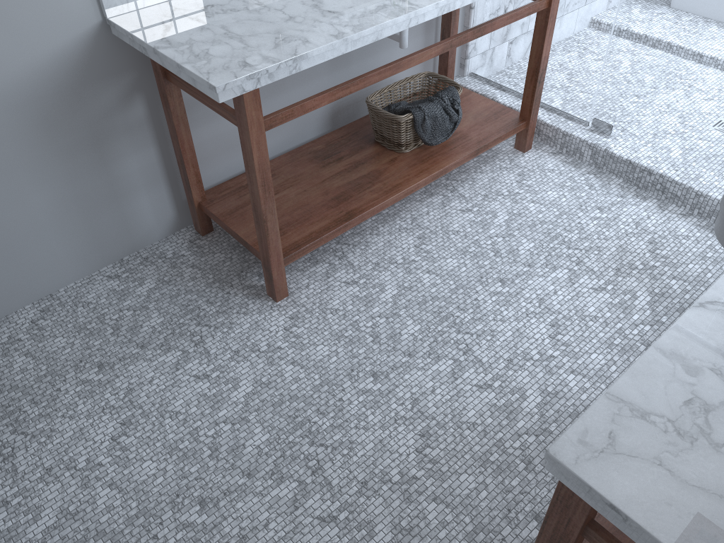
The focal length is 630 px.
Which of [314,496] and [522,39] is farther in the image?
[522,39]

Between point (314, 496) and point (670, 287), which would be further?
point (670, 287)

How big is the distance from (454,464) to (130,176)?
4.93 feet

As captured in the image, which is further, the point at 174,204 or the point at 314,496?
the point at 174,204

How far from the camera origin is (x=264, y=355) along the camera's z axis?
2064mm

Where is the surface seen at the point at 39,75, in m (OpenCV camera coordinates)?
(-0.97, -0.59, 1.89)

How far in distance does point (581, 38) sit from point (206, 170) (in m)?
3.90

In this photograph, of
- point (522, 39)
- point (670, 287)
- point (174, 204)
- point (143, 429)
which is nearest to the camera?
point (143, 429)

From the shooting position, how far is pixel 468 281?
230 centimetres

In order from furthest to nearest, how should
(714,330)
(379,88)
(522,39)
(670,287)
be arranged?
1. (522,39)
2. (379,88)
3. (670,287)
4. (714,330)

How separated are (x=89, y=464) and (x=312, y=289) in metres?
0.91

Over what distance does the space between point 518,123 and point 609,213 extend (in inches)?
22.6

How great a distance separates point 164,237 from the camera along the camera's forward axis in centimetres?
252

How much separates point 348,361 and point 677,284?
1.23m

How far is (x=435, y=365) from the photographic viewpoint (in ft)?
6.62

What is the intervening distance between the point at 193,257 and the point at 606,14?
4.31 metres

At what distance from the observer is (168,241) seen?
2.50 m

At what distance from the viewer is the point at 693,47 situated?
4524 millimetres

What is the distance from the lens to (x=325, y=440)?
183 centimetres

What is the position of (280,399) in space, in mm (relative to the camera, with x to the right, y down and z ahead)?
(-252, 394, 1936)

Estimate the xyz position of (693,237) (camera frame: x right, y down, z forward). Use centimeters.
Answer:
(130, -13, 245)

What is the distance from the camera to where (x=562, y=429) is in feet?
6.03

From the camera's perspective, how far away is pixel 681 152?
4.04 meters
